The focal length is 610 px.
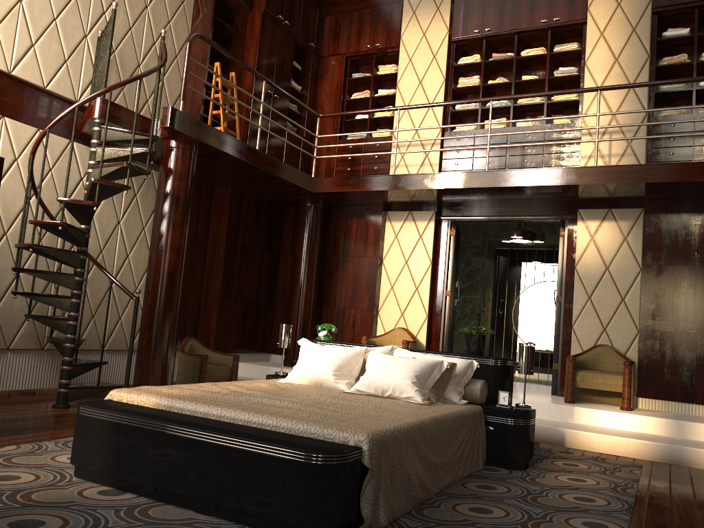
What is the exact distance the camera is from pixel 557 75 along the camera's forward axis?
6520mm

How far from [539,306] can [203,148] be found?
4879 millimetres

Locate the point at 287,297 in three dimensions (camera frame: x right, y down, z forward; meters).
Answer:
(-0.78, 0.40, 7.40)

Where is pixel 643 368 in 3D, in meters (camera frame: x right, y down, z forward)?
(2.66, 0.95, 5.55)

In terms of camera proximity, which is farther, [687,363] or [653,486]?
[687,363]

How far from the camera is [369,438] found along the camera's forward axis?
7.74ft

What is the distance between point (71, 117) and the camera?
5.28m

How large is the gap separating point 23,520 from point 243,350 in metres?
4.79

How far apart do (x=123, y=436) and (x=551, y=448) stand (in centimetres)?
328

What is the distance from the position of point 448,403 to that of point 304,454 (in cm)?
165

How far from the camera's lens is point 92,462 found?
2657 mm

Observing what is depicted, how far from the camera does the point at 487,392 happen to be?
398cm

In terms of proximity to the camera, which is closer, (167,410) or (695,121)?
(167,410)

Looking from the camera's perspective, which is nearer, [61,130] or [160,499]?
[160,499]

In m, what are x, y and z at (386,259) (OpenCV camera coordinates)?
(0.39, -0.05, 6.97)

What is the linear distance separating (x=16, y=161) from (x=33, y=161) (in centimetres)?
35

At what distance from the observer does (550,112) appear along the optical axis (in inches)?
263

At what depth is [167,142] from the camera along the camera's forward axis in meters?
5.07

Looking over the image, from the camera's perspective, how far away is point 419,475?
8.95ft

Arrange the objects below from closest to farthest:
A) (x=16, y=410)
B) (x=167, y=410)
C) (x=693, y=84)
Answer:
(x=167, y=410)
(x=16, y=410)
(x=693, y=84)

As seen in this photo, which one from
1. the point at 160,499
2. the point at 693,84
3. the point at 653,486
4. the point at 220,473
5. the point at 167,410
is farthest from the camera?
the point at 693,84

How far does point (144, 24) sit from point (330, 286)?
336cm

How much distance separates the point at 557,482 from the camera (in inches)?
137
